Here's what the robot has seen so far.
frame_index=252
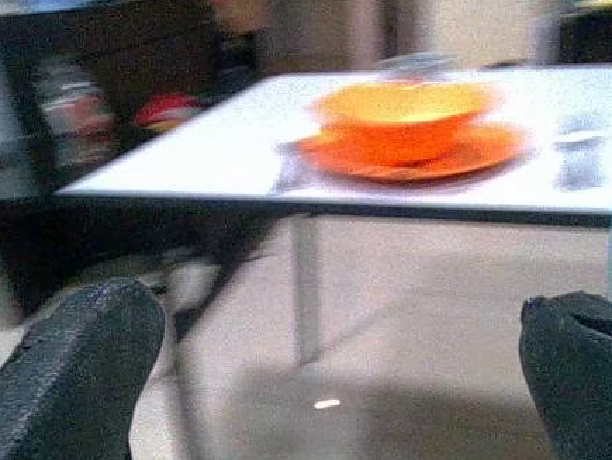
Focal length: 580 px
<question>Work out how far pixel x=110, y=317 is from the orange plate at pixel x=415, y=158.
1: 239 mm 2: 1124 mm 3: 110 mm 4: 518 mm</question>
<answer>4</answer>
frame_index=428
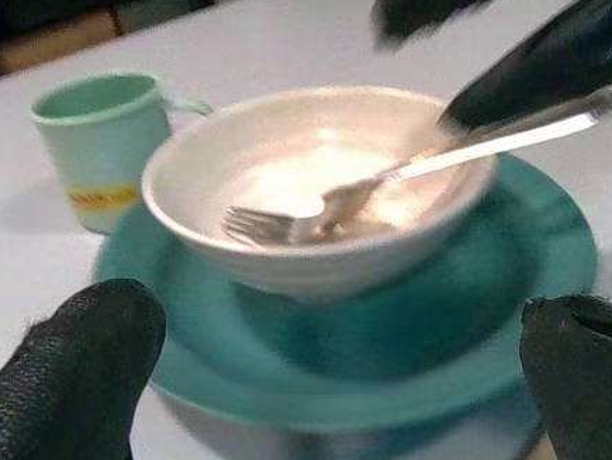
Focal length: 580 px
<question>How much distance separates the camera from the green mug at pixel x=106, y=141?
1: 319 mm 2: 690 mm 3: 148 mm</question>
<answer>1</answer>
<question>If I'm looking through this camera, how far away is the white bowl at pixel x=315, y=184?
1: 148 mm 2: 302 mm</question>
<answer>2</answer>
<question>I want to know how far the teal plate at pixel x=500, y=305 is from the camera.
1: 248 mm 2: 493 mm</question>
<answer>1</answer>
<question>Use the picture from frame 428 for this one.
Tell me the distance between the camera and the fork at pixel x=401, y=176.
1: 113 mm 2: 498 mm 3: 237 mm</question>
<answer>3</answer>
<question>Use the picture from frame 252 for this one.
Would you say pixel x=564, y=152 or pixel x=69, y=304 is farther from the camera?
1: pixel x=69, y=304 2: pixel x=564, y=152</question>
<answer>2</answer>
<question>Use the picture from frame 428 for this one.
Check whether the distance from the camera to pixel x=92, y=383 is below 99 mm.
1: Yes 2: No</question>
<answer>1</answer>
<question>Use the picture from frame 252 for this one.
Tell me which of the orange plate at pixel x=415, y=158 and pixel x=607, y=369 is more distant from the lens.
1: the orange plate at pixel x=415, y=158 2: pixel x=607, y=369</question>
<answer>1</answer>
